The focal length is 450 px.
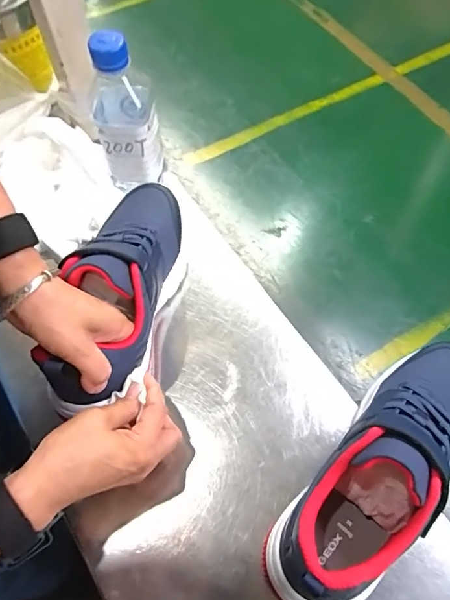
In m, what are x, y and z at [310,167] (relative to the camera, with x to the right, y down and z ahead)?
(0.111, -0.167, 0.611)

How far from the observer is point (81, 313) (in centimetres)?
32.2

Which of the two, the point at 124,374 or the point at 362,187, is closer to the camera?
the point at 124,374

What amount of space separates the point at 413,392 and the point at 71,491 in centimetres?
25.7

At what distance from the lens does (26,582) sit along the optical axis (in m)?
0.542

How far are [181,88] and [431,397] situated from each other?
1.851 feet

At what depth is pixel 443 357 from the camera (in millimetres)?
368

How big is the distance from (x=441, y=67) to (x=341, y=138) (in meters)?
0.240

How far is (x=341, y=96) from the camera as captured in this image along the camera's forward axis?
673 mm

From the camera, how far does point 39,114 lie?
543 mm

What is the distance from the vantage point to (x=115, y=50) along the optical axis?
0.424 meters

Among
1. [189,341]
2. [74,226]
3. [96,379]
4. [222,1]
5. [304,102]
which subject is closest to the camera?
[96,379]

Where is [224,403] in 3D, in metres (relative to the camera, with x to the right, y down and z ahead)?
(-0.001, 0.098, 0.410)

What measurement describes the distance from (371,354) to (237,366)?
0.144 m

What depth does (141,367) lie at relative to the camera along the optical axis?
375 millimetres

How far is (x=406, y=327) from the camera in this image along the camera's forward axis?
478 mm

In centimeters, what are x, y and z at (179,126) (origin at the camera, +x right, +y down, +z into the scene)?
(-6.1, -23.0, 65.4)

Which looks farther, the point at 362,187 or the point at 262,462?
the point at 362,187

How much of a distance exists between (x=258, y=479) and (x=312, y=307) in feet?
0.676

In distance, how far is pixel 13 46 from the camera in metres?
0.551

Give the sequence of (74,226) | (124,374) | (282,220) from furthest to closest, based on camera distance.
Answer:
(282,220) → (74,226) → (124,374)

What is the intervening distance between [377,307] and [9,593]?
571mm

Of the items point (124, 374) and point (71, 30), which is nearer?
point (124, 374)
